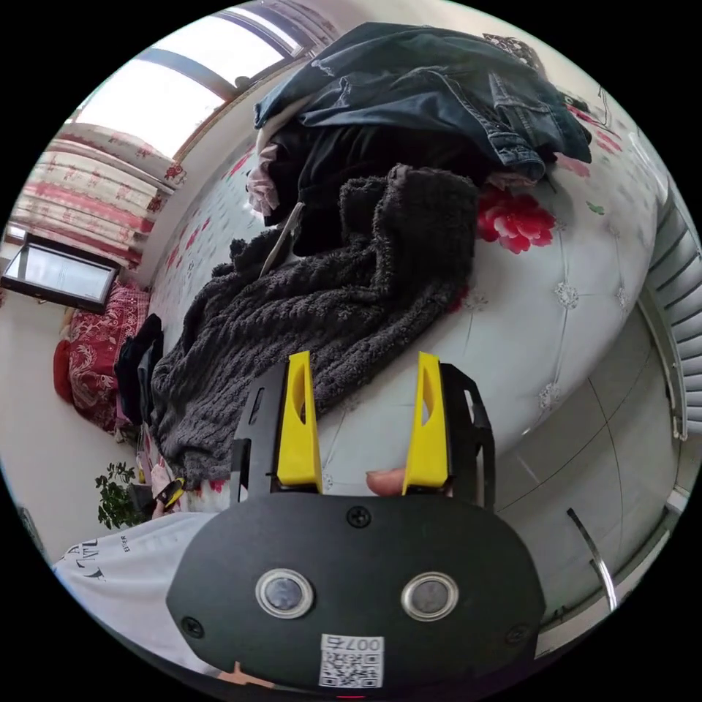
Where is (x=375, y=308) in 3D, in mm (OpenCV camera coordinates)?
(26, -58, 242)

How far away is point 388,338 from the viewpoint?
228mm

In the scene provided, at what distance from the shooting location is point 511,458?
169 mm

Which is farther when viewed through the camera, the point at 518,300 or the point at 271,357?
the point at 271,357

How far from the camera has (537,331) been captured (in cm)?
17.2

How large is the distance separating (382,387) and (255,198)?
50.1 centimetres

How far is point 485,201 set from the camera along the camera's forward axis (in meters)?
0.213

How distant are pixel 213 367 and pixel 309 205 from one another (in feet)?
1.170

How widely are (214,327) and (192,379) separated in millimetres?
166

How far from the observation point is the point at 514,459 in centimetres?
16.8

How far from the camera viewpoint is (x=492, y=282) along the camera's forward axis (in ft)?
0.665

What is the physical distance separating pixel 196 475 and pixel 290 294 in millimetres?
513

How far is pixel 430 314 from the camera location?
0.716 feet

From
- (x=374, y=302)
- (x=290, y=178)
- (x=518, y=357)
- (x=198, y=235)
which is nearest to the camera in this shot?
(x=518, y=357)

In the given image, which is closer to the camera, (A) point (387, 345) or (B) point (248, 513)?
(B) point (248, 513)

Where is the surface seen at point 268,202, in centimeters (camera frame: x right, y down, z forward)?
(-18.7, -33.7, 35.0)

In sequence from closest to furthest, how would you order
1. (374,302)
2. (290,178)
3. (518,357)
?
(518,357), (374,302), (290,178)

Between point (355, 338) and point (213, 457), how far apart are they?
417 mm

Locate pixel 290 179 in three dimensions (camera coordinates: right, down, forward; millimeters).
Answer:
(-136, -382, 332)

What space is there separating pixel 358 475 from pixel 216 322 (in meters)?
0.367

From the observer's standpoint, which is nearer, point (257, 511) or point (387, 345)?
point (257, 511)

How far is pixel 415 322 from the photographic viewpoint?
8.72 inches

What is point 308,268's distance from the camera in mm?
268
